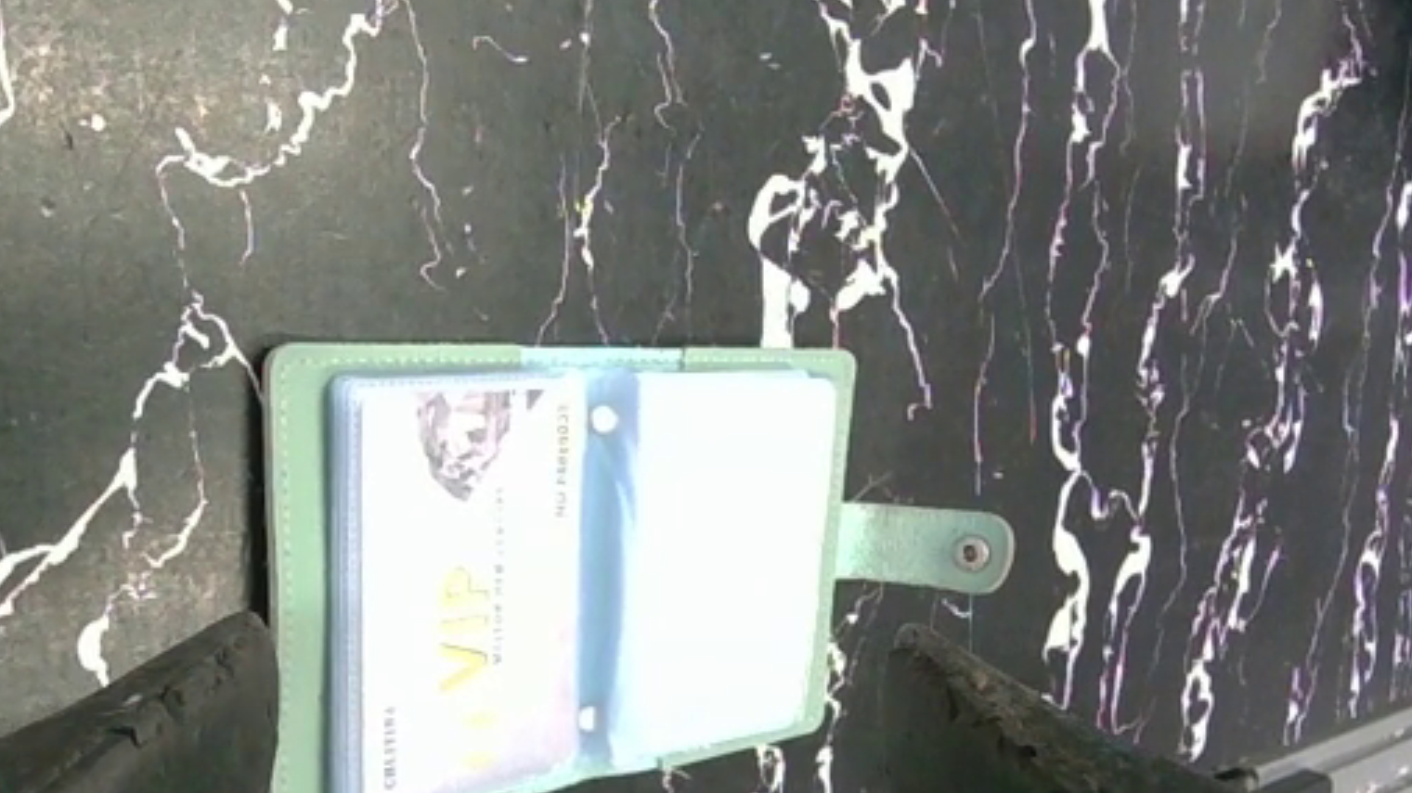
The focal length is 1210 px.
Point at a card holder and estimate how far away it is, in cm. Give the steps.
Position in the image: (538, 644)
Endpoints: (637, 351), (637, 769)
Apparent size = 769 - 351 = 418 px
True size ~ 9.9 cm
Depth = focal length * true size / apparent size = 1210 * 9.9 / 418 = 28.7 cm
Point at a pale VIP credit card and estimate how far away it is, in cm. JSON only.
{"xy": [463, 443], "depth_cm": 24.5}
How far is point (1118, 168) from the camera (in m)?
0.39
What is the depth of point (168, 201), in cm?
21.4
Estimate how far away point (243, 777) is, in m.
0.13
